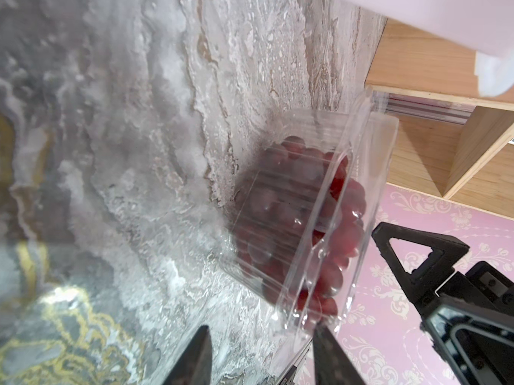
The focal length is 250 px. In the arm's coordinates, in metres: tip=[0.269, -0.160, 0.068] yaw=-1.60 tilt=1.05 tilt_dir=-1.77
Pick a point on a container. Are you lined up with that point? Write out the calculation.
Container: pixel (499, 11)
Where the gripper would land, going straight down: (160, 270)
Error right in the picture: about 0.073 m
Error up in the picture: about 0.093 m
Picture right, in the arm's axes = (cos(yaw), sin(yaw)) = (cos(-1.60), sin(-1.60)) = (-0.029, -1.000)
Picture up, in the arm's axes = (-sin(yaw), cos(yaw)) = (1.000, -0.029)
Move = error right * picture right + error up * picture up = 0.073 * (-0.029, -1.000) + 0.093 * (1.000, -0.029) = (0.091, -0.076) m
New position = tip + move = (0.269, -0.160) + (0.091, -0.076) = (0.360, -0.236) m
Length of the move = sqrt(0.091^2 + (-0.076)^2) = 0.119 m
Lined up (within 0.02 m)? 0.119 >= 0.02, so no
